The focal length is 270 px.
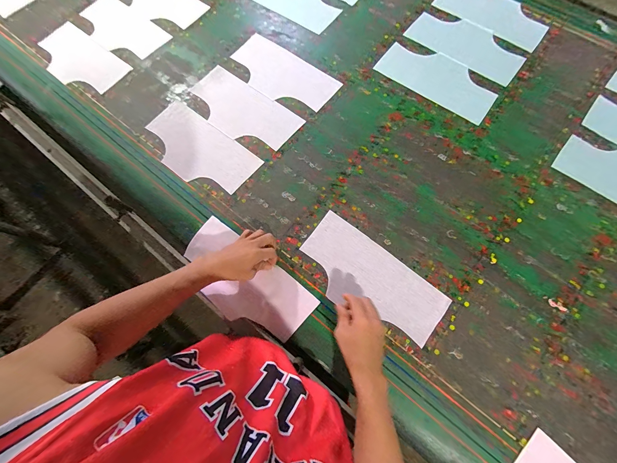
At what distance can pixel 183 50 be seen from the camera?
774 millimetres

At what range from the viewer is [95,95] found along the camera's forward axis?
731 mm

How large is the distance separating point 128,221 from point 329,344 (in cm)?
51.6

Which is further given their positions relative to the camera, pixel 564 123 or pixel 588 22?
pixel 588 22

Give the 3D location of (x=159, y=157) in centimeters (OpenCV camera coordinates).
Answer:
(-36.8, -18.4, 66.9)

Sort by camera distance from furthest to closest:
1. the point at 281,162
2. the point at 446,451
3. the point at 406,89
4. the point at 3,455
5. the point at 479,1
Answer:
the point at 479,1 → the point at 406,89 → the point at 281,162 → the point at 446,451 → the point at 3,455

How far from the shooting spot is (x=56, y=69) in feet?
2.57

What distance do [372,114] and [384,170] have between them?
0.525ft

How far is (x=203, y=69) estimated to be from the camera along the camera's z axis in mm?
746

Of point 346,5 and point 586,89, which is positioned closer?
point 586,89

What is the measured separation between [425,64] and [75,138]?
3.295ft

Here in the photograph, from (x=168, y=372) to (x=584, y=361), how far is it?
0.69m

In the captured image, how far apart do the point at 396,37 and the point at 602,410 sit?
0.95 m

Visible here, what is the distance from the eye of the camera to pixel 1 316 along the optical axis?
4.302 feet

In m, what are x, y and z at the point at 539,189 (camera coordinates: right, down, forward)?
(0.517, -0.093, 0.606)

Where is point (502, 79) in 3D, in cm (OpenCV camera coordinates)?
(50.9, -39.7, 71.0)

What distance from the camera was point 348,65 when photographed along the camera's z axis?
73.6cm

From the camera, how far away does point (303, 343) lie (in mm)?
535

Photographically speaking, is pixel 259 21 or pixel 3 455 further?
pixel 259 21

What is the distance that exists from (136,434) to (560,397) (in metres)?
0.66

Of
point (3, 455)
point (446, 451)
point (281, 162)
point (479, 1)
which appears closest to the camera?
point (3, 455)

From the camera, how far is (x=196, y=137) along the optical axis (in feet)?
2.25

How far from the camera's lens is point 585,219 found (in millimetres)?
582
